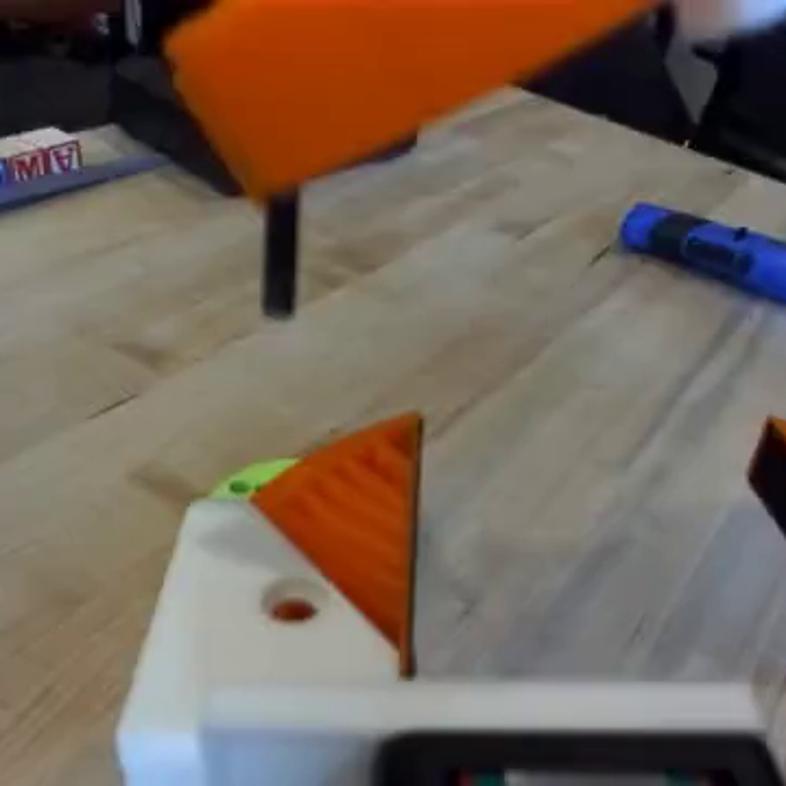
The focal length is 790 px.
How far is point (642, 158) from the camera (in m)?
0.86
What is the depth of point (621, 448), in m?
0.46
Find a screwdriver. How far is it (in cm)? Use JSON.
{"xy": [756, 260], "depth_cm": 61.2}
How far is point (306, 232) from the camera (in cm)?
60.7
